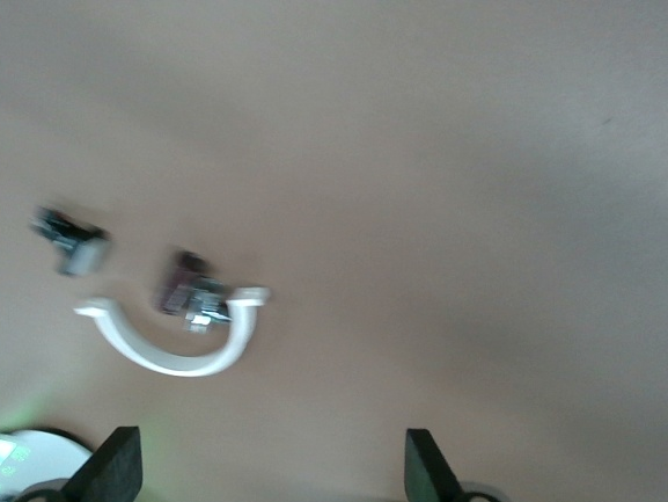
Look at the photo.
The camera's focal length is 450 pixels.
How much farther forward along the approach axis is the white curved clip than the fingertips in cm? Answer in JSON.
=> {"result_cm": 30.7}
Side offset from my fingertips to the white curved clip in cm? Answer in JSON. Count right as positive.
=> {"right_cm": -19.8}
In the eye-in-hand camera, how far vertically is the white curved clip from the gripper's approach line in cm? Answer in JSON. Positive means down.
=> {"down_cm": -0.7}
